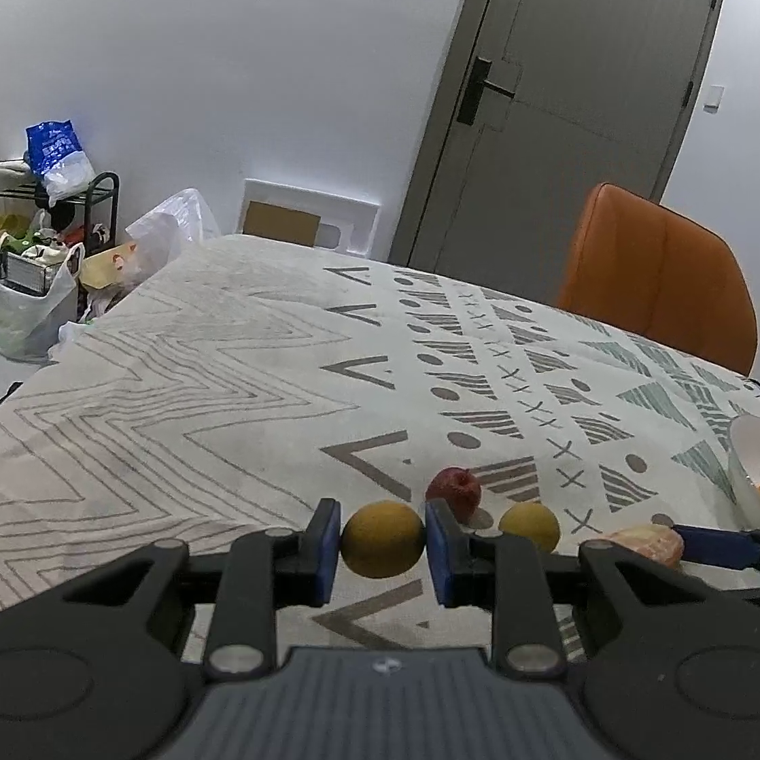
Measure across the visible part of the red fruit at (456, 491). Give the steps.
True span ≈ 2.3 cm
Opposite edges: (435, 477), (478, 506)
Span in the image = sqrt((478 - 435)^2 + (506 - 477)^2) = 52 px
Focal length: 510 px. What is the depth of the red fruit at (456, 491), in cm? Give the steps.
Distance = focal length * true span / span in the image = 510 * 2.3 / 52 = 22.6 cm
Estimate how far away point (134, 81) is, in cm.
130.1
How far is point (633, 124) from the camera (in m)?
1.425
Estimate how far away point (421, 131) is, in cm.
146.2
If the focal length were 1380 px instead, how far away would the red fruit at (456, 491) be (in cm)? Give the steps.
Distance = focal length * true span / span in the image = 1380 * 2.3 / 52 = 61.0 cm
